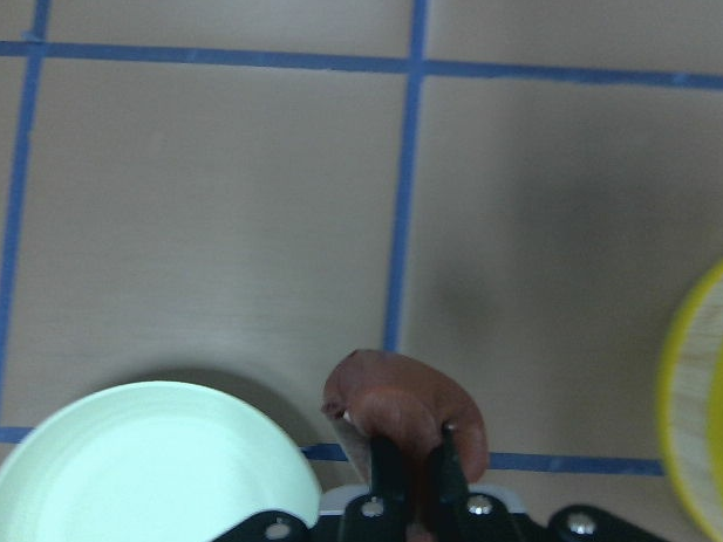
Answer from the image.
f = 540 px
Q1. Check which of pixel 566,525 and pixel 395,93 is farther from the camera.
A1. pixel 395,93

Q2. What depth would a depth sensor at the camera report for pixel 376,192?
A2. 0.339 metres

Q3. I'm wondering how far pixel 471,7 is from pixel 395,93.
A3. 0.074 metres

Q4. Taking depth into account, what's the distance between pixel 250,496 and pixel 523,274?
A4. 0.212 metres

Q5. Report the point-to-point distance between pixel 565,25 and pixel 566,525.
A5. 0.328 metres

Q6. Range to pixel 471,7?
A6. 0.346 metres

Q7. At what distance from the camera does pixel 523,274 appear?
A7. 0.336 metres

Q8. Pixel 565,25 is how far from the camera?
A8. 0.344 metres

